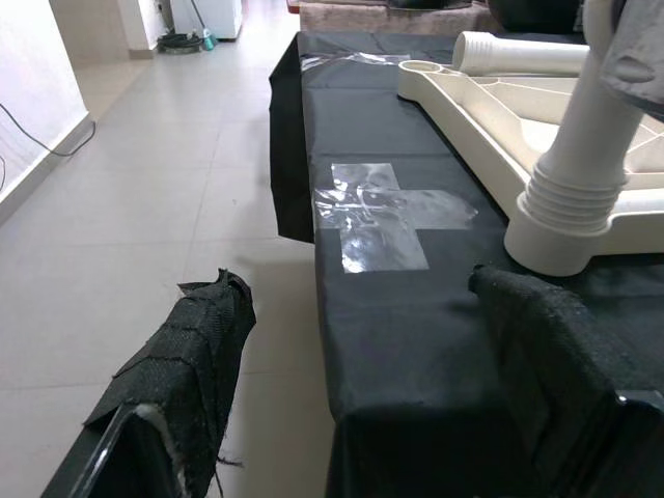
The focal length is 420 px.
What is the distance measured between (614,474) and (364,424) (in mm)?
128

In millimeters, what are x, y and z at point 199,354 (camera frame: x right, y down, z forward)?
(-23, 17, 71)

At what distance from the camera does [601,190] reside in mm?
224

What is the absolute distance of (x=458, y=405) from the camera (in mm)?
180

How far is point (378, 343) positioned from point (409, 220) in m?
0.122

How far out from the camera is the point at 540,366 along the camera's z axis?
0.244 ft

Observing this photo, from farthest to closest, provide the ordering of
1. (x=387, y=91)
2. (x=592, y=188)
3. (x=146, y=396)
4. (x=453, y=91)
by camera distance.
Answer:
(x=387, y=91), (x=453, y=91), (x=592, y=188), (x=146, y=396)

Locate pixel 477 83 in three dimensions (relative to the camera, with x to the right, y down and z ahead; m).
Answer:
(0.154, -0.182, 0.457)

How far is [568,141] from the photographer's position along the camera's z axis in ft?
0.734

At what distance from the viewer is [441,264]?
26.6 cm

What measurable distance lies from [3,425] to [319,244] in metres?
0.959

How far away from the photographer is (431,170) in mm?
374

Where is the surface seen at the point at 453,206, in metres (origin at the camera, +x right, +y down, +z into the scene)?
(0.090, -0.033, 0.324)

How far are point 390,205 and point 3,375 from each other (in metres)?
1.054

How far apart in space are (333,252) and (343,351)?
0.083 meters

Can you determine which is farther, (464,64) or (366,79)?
(366,79)

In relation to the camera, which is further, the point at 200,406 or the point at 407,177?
the point at 407,177

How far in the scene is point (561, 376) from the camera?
0.068 metres

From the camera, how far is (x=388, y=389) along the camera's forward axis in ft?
0.617

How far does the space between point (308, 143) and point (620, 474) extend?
1.283 feet

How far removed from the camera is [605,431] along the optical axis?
6.0 centimetres

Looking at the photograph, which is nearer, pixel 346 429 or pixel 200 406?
pixel 200 406

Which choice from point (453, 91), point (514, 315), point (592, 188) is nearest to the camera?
point (514, 315)
